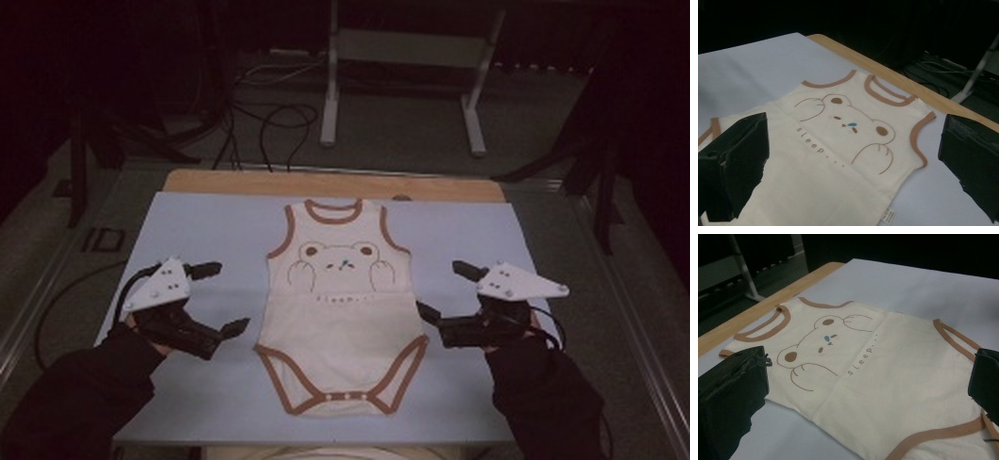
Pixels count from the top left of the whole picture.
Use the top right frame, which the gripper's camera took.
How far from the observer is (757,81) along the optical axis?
434 millimetres

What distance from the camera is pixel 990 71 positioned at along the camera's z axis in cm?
157.6

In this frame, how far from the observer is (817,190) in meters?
0.266

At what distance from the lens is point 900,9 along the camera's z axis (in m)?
1.510

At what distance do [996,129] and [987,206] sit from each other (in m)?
0.464

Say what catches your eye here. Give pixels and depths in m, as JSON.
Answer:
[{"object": "bodysuit", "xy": [836, 155], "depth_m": 0.313}]

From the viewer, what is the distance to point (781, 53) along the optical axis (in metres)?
0.549

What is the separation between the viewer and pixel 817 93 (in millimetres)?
428

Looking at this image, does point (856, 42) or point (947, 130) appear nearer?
point (947, 130)

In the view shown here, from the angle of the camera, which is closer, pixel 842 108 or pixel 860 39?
pixel 842 108

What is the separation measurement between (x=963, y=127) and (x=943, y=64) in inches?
90.56

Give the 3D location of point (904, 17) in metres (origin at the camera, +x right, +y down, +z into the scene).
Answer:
(0.409, -0.704, 1.533)

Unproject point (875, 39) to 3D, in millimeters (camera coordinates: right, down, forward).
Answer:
(218, -609, 1704)

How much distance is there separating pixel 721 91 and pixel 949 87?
1.811 metres

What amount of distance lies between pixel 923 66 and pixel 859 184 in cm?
197.7

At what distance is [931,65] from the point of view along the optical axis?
6.856 feet

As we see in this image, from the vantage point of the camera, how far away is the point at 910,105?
43.4 cm
